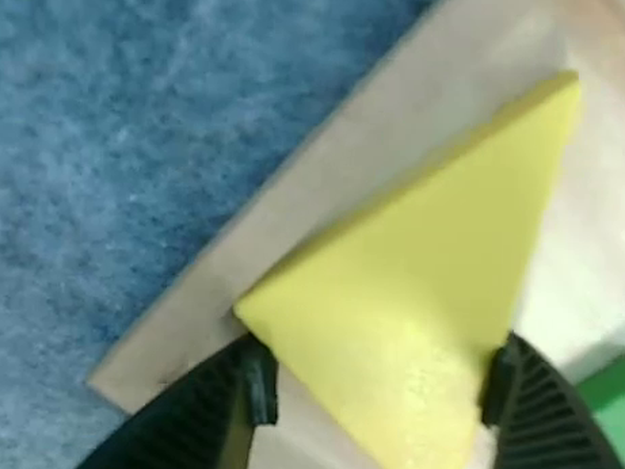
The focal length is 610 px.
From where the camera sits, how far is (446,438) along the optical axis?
0.398 ft

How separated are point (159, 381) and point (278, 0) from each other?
7.3 centimetres

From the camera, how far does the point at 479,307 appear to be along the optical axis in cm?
10.8

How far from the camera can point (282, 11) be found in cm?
9.6

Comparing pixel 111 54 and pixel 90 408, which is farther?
pixel 90 408

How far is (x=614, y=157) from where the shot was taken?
0.100 m

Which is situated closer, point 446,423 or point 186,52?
point 186,52

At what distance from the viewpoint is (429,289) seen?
0.355 feet

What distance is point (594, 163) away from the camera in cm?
10.1

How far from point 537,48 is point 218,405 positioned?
76 mm

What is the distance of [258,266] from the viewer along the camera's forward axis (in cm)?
10.9

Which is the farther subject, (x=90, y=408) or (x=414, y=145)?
(x=90, y=408)

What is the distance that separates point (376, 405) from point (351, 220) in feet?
0.124

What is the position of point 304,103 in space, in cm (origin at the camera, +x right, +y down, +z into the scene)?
(-0.1, -2.2, 10.1)

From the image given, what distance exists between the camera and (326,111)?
102 millimetres

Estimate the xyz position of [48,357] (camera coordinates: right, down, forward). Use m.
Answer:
(-0.053, 0.025, 0.125)

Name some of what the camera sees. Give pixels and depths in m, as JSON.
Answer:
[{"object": "yellow triangle", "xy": [429, 298], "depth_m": 0.109}, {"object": "tray", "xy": [429, 82], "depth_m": 0.096}]
